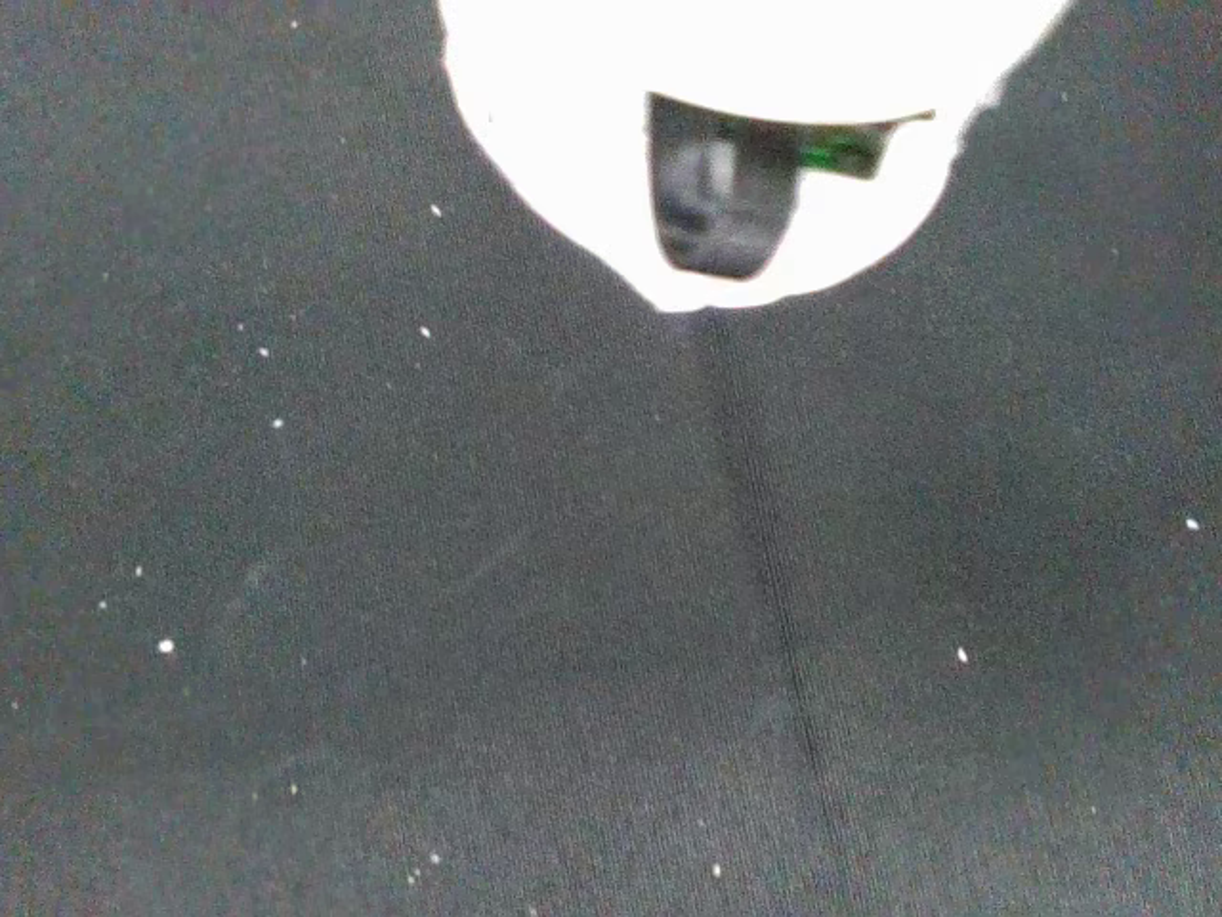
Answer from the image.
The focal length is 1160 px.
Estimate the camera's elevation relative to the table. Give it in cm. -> Approx. 17.3 cm.
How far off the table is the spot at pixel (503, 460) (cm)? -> Approx. 0.0 cm.
